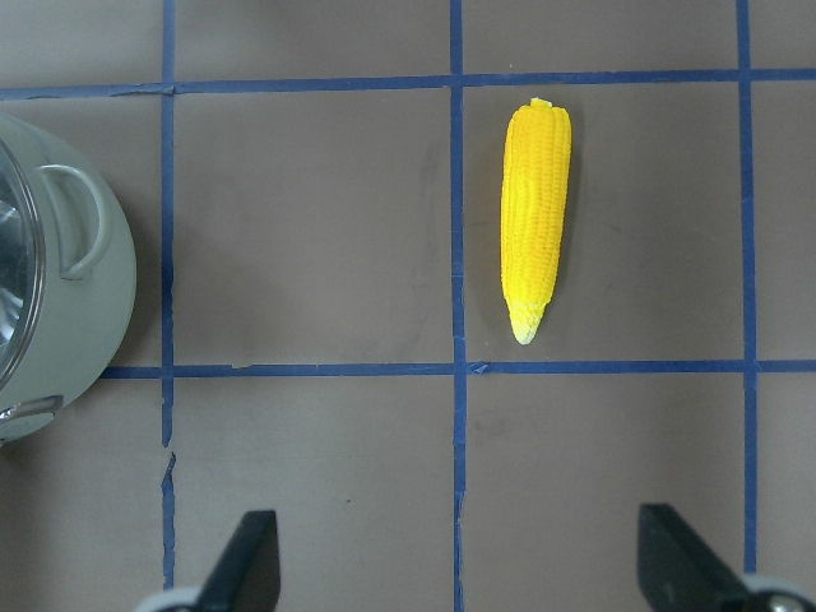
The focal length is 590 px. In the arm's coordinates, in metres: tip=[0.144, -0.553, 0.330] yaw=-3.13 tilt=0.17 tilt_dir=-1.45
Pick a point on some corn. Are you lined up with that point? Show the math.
Corn: pixel (539, 137)
Where the gripper would land: (437, 404)
Gap right in the image ≈ 0.078 m
Gap up in the image ≈ 0.200 m
Image right, in the arm's axes = (cos(yaw), sin(yaw)) = (cos(-3.13), sin(-3.13)) = (-1.000, -0.012)
Image up, in the arm's axes = (-sin(yaw), cos(yaw)) = (0.012, -1.000)
Move = gap right · image right + gap up · image up = 0.078 · (-1.000, -0.012) + 0.200 · (0.012, -1.000) = (-0.076, -0.201) m
New position = tip + move = (0.144, -0.553) + (-0.076, -0.201) = (0.068, -0.754) m
Distance to move = √((-0.076)² + (-0.201)²) = 0.215 m
Lined up (within 0.02 m)? 0.215 ≥ 0.02, so no
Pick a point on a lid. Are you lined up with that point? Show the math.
Lid: pixel (15, 337)
Where the gripper would land: (437, 404)
Gap right in the image ≈ -0.252 m
Gap up in the image ≈ 0.058 m
Image right, in the arm's axes = (cos(yaw), sin(yaw)) = (cos(-3.13), sin(-3.13)) = (-1.000, -0.012)
Image up, in the arm's axes = (-sin(yaw), cos(yaw)) = (0.012, -1.000)
Move = gap right · image right + gap up · image up = -0.252 · (-1.000, -0.012) + 0.058 · (0.012, -1.000) = (0.253, -0.055) m
New position = tip + move = (0.144, -0.553) + (0.253, -0.055) = (0.397, -0.608) m
Distance to move = √(0.253² + (-0.055)²) = 0.259 m
Lined up (within 0.02 m)? 0.259 ≥ 0.02, so no
